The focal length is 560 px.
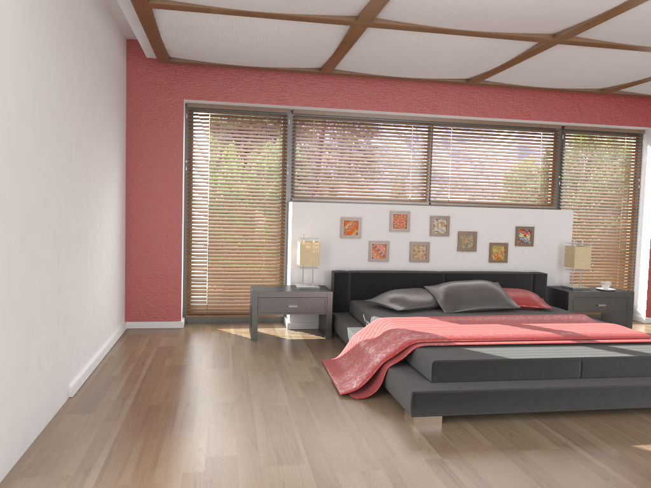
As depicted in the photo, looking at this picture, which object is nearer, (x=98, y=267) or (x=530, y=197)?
(x=98, y=267)

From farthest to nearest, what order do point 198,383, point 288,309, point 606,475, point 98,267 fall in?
point 288,309 → point 98,267 → point 198,383 → point 606,475

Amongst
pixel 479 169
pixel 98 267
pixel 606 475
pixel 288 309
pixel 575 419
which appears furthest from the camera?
pixel 479 169

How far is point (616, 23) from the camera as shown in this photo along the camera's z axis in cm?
355

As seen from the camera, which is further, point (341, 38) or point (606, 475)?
point (341, 38)

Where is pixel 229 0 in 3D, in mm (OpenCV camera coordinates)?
(-564, -1428, 3302)

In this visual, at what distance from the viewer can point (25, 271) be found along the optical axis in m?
2.54

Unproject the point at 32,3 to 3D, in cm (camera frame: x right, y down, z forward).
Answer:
(-133, -110, 257)

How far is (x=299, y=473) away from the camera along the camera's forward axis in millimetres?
2430

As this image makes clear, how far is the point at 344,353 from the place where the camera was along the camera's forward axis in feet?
13.6

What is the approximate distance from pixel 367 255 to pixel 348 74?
5.54 feet

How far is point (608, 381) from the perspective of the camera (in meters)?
3.27

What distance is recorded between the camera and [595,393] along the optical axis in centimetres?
317

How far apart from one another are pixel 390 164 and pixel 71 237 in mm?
3298

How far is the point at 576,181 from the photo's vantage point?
19.9ft

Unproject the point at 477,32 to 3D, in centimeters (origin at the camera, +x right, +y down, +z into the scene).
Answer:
(103, -143, 382)

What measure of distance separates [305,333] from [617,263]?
11.9ft

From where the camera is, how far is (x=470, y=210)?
18.3 ft

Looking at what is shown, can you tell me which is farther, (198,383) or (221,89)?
(221,89)

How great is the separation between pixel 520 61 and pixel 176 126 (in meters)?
3.01

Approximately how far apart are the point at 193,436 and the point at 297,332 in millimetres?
2431

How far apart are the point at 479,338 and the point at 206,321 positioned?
9.42 feet

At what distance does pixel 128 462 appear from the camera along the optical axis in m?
2.49
